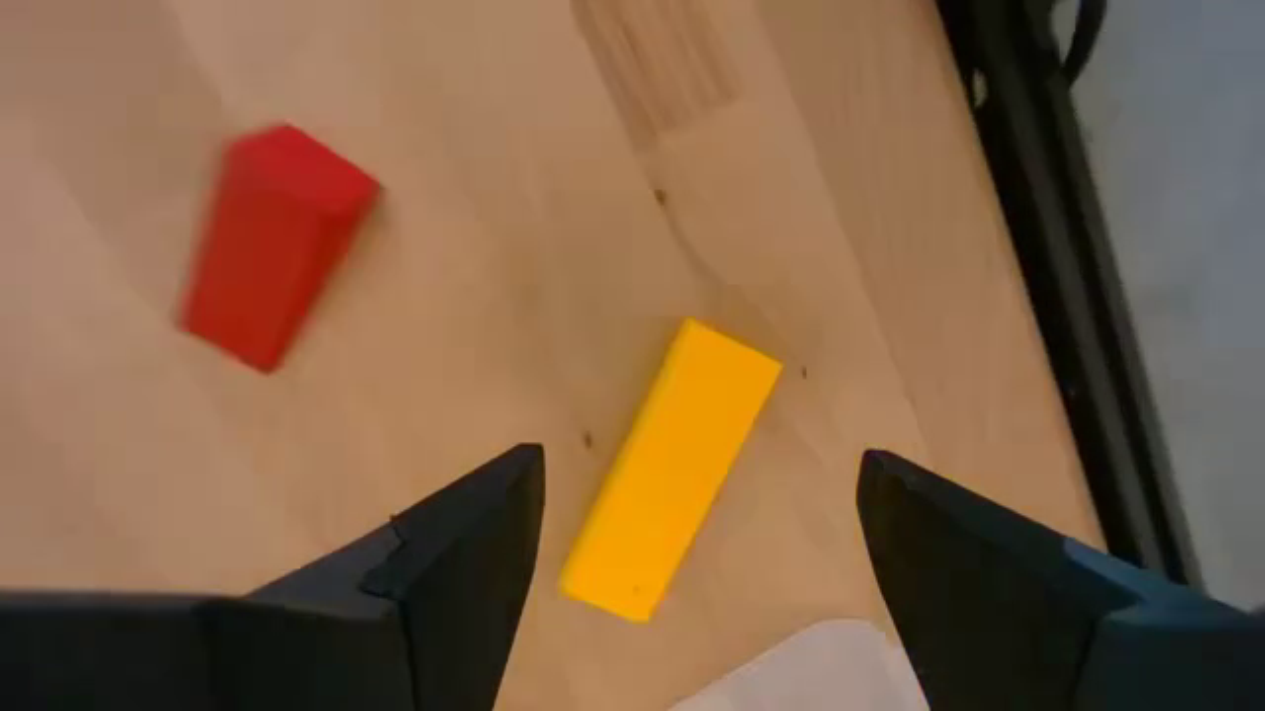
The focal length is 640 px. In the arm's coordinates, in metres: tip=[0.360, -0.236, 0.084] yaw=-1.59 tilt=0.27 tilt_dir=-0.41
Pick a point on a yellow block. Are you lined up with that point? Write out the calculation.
Yellow block: pixel (673, 469)
Going straight down, the gripper lands at: (644, 397)
Error right in the picture ≈ 0.009 m
Error up in the picture ≈ -0.022 m
Picture right, in the arm's axes = (cos(yaw), sin(yaw)) = (cos(-1.59), sin(-1.59)) = (-0.019, -1.000)
Picture up, in the arm's axes = (-sin(yaw), cos(yaw)) = (1.000, -0.019)
Move = error right × picture right + error up × picture up = 0.009 × (-0.019, -1.000) + (-0.022) × (1.000, -0.019) = (-0.022, -0.009) m
New position = tip + move = (0.360, -0.236) + (-0.022, -0.009) = (0.338, -0.245) m
Distance to move = √((-0.022)² + (-0.009)²) = 0.024 m
Lined up (within 0.02 m)? 0.024 ≥ 0.02, so no
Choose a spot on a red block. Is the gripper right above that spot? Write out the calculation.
Red block: pixel (275, 241)
Going straight down, the gripper lands at: (644, 397)
Error right in the picture ≈ -0.099 m
Error up in the picture ≈ 0.044 m
Picture right, in the arm's axes = (cos(yaw), sin(yaw)) = (cos(-1.59), sin(-1.59)) = (-0.019, -1.000)
Picture up, in the arm's axes = (-sin(yaw), cos(yaw)) = (1.000, -0.019)
Move = error right × picture right + error up × picture up = -0.099 × (-0.019, -1.000) + 0.044 × (1.000, -0.019) = (0.046, 0.098) m
New position = tip + move = (0.360, -0.236) + (0.046, 0.098) = (0.406, -0.138) m
Distance to move = √(0.046² + 0.098²) = 0.108 m
Lined up (within 0.02 m)? 0.108 ≥ 0.02, so no
